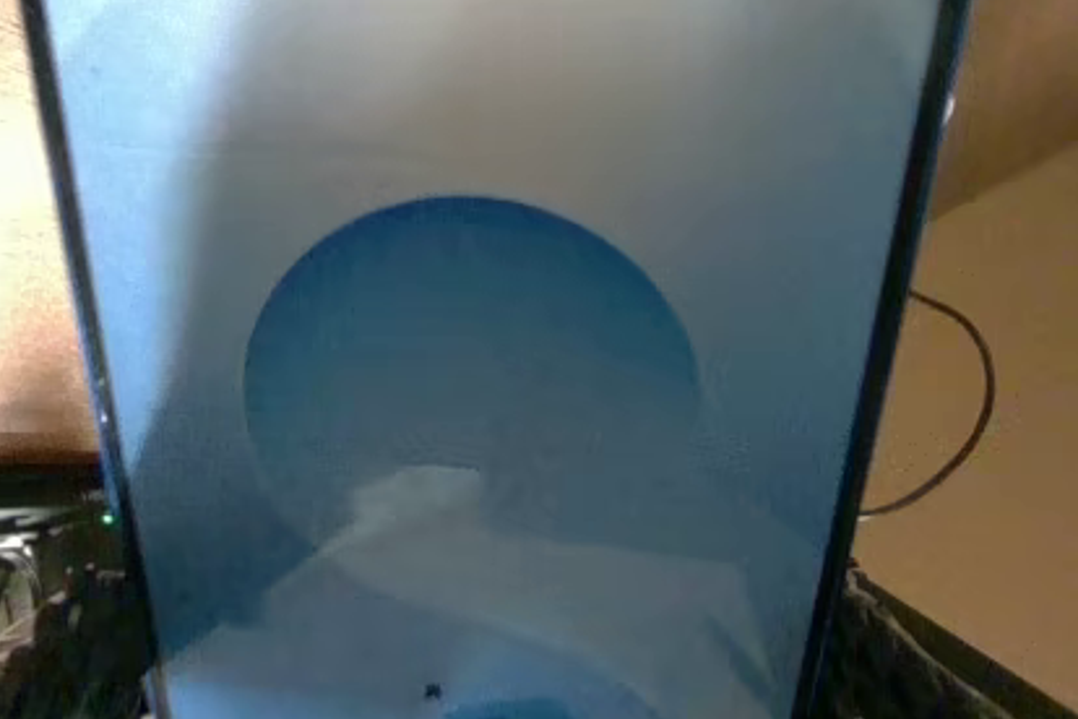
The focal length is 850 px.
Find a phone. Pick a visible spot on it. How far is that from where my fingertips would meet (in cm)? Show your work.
Where the fingertips would meet: pixel (472, 618), depth ~ 9.5 cm
Phone: pixel (493, 108), depth ~ 6.8 cm
Forward = object depth - fingertip depth = 6.8 - 9.5 = -2.7 cm
Right of the fingertips ~ 0.2 cm
Down from the fingertips ~ -5.1 cm
Distance = sqrt(forward**2 + right**2 + down**2) = sqrt((-2.7)**2 + 0.2**2 + (-5.1)**2) = 5.8 cm
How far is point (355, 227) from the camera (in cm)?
7.3
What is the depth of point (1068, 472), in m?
0.743
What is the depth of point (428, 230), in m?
0.073
